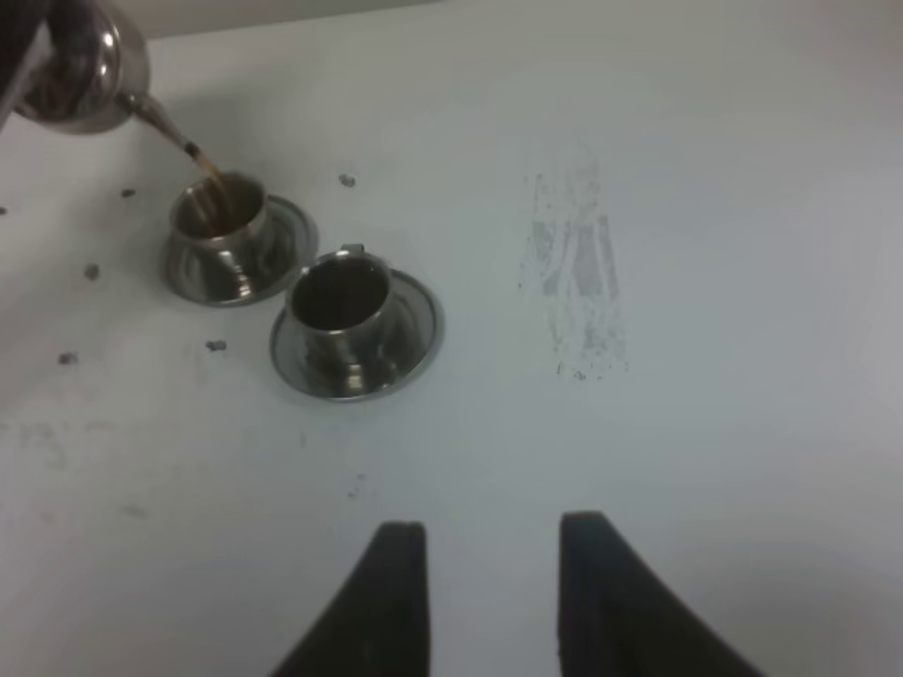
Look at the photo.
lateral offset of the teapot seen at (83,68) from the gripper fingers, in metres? 0.174 metres left.
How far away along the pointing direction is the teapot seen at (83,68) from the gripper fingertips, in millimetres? Approx. 322 millimetres.
